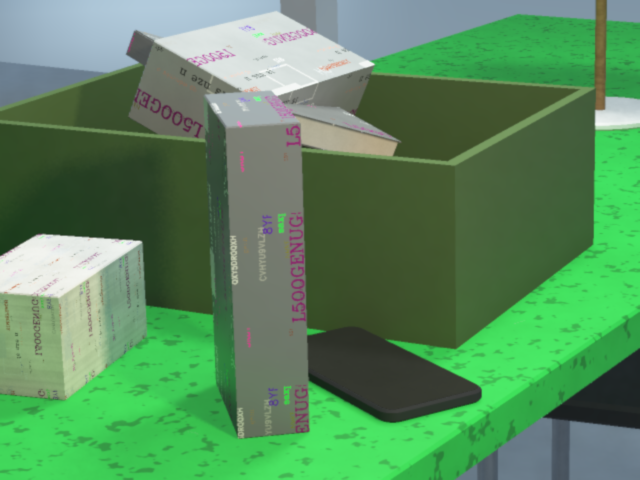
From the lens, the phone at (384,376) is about 111.5 centimeters away.
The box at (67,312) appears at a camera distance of 110.7 centimeters.
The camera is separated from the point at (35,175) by 130.3 centimeters.
